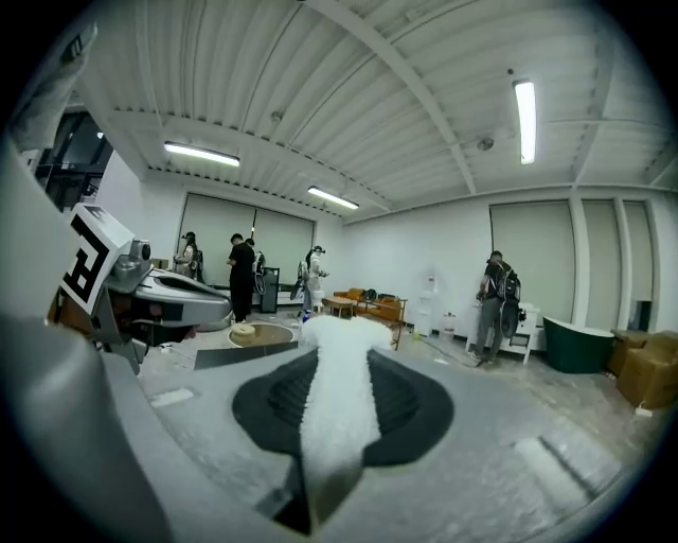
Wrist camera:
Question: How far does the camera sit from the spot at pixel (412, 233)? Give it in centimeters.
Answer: 343.7 centimeters

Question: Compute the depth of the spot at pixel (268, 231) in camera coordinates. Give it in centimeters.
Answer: 403.3 centimeters

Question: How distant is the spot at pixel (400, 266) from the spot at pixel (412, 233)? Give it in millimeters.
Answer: 798 millimeters

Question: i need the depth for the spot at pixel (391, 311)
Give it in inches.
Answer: 134.6 inches

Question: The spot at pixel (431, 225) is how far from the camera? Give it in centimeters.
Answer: 310.8 centimeters

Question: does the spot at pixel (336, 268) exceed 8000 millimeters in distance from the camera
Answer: No

